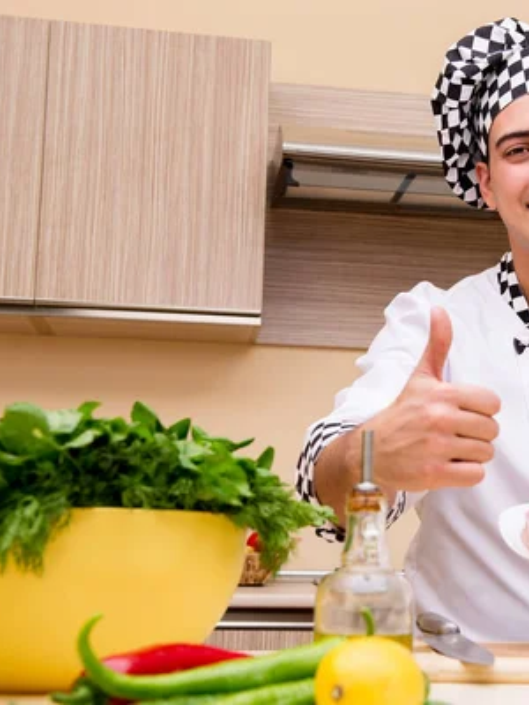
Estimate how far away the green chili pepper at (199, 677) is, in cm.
70.5
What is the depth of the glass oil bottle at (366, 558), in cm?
80.8
